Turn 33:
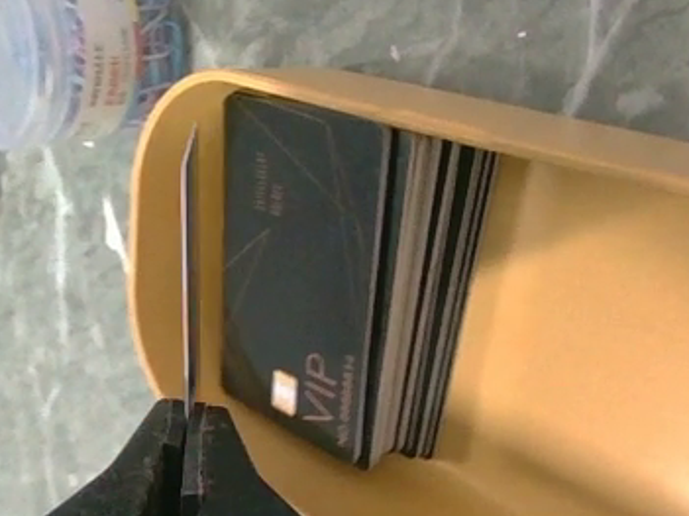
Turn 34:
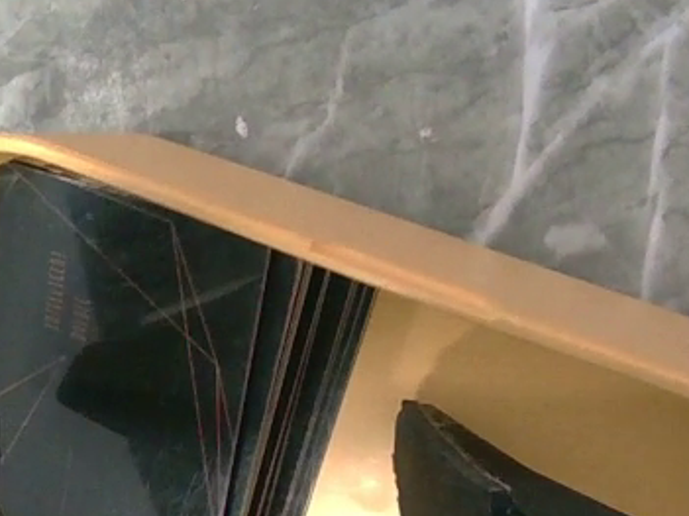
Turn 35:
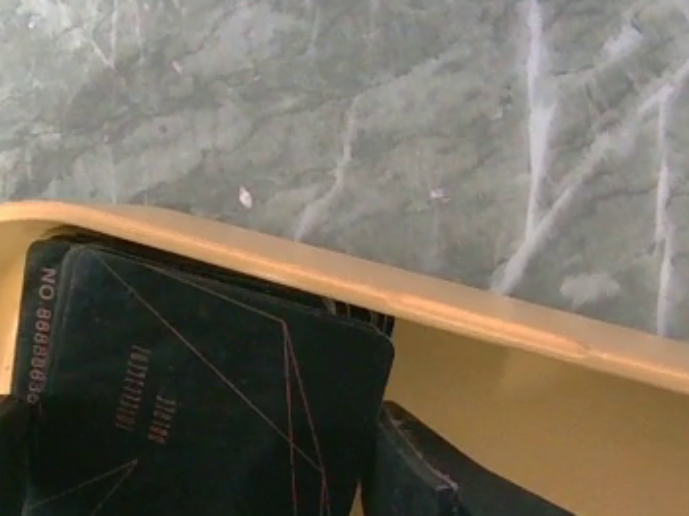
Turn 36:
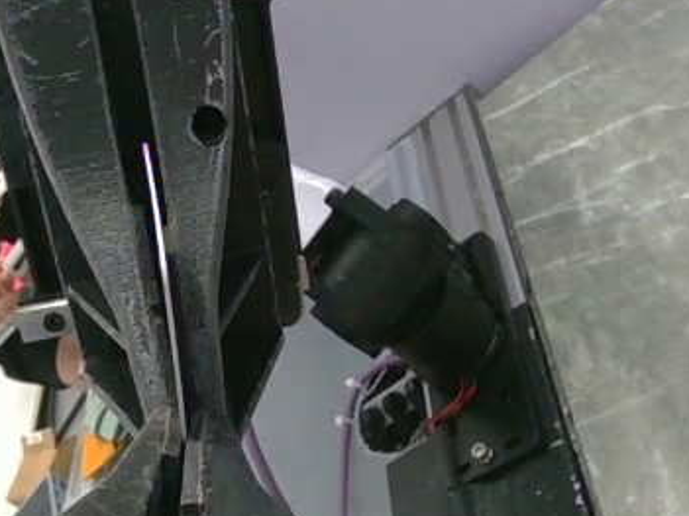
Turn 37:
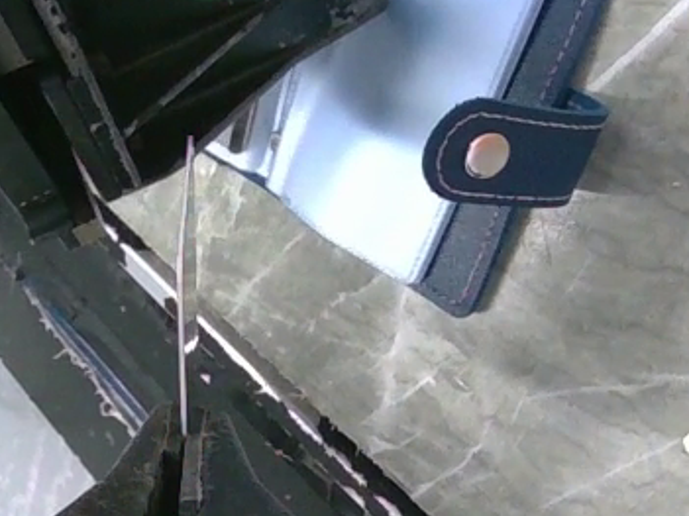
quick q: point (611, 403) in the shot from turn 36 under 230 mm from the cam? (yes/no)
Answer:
no
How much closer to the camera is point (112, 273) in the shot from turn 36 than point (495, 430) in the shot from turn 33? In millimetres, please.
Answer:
45
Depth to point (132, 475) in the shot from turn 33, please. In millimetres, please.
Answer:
104
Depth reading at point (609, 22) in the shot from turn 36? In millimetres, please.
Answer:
704
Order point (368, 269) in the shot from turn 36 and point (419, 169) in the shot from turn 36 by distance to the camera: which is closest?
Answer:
point (368, 269) in the shot from turn 36
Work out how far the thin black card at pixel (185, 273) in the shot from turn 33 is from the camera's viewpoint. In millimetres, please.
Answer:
238
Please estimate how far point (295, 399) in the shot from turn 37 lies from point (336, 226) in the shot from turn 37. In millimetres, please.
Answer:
70
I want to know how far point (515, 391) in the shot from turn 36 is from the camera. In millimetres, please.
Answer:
533
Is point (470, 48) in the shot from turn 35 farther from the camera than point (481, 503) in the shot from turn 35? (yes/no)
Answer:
yes
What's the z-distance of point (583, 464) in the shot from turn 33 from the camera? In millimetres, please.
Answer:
198
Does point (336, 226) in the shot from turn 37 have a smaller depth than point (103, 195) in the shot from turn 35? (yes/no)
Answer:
no
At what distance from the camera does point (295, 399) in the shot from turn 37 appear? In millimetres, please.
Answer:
281
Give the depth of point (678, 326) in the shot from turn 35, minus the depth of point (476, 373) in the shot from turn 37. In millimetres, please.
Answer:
-82
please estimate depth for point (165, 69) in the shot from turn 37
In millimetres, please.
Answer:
188
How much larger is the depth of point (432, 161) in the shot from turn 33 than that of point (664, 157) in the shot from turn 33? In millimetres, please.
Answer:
45
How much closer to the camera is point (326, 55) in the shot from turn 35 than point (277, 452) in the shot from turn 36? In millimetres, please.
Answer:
528
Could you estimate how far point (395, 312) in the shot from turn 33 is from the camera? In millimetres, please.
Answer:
200
